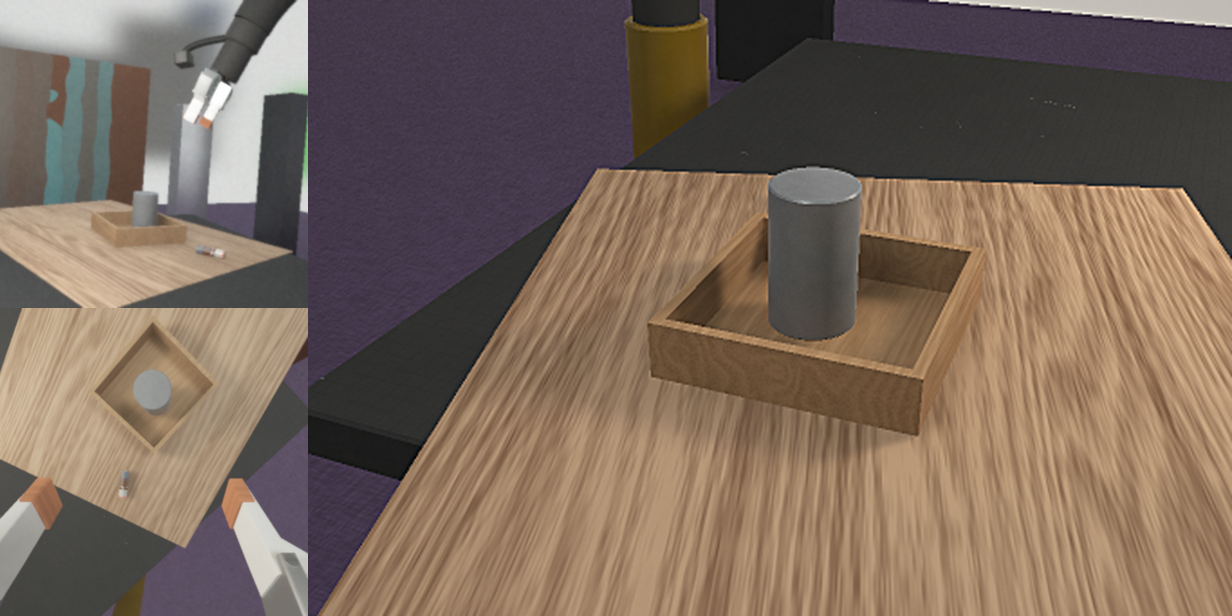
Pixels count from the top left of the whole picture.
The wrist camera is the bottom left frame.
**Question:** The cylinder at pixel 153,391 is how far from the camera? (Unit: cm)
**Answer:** 23.7 cm.

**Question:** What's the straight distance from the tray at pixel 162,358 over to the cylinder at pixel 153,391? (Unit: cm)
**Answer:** 10.8 cm.

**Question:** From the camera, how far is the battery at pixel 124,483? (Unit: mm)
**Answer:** 332 mm.

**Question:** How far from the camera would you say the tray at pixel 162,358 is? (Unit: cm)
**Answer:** 30.6 cm.

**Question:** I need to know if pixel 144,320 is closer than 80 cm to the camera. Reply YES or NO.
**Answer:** YES.

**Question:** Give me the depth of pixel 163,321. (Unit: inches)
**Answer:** 11.8 in.

